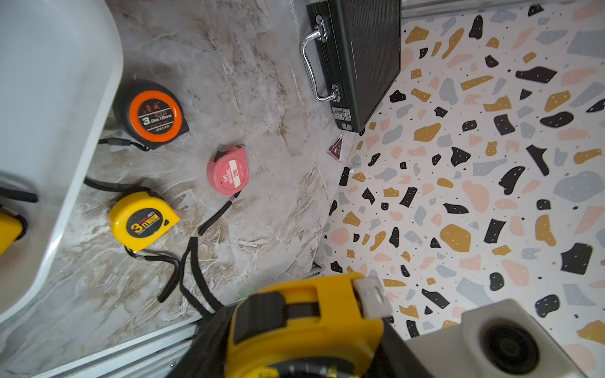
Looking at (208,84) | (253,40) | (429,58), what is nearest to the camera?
(208,84)

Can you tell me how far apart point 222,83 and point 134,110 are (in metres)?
0.116

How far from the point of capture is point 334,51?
1.126 ft

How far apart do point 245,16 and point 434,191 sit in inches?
20.41

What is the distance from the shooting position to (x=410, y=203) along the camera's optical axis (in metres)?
0.556

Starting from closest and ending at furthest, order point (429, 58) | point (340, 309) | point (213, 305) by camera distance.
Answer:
point (340, 309), point (213, 305), point (429, 58)

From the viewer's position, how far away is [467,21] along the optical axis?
49.4 centimetres

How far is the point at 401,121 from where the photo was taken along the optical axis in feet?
1.879

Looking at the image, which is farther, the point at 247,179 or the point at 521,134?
the point at 521,134

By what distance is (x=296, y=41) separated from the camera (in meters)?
0.332

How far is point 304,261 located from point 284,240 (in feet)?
0.460

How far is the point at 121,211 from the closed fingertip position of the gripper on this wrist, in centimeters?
21.9

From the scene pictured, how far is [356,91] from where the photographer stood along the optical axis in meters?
0.390

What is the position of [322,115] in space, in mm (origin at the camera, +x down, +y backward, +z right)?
(-160, -443, 49)

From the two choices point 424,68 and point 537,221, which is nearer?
point 537,221

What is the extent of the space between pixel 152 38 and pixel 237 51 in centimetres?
9.5

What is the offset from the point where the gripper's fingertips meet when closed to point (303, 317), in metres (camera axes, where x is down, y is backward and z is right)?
(-0.015, 0.027, 0.001)

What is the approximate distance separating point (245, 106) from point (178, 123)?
113 mm

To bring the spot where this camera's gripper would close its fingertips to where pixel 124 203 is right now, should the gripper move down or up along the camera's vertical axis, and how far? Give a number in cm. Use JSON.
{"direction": "up", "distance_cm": 4.4}

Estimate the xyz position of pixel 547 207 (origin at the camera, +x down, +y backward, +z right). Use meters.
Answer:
(0.019, -0.417, 0.488)

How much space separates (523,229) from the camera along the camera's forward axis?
435mm

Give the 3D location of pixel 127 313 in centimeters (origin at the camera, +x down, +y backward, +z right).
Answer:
(14.2, -27.8, -22.5)

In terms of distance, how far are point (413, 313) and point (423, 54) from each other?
0.622 meters

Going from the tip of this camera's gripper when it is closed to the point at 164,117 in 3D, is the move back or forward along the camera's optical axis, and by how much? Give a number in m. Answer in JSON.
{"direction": "forward", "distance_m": 0.112}

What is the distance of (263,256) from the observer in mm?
452

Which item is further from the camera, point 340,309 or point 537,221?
point 537,221

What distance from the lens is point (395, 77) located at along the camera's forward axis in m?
0.491
